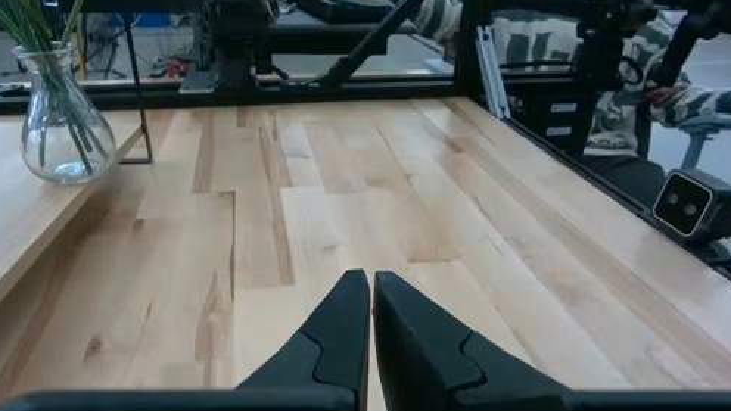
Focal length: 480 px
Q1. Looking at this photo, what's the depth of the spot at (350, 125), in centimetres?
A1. 66.8 centimetres

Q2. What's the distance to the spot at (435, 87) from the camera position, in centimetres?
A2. 84.4 centimetres

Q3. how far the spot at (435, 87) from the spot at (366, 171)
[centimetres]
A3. 36.2 centimetres

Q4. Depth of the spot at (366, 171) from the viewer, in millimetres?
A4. 547 millimetres

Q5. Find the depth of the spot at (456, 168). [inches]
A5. 22.0 inches

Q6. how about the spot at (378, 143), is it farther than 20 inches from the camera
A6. Yes

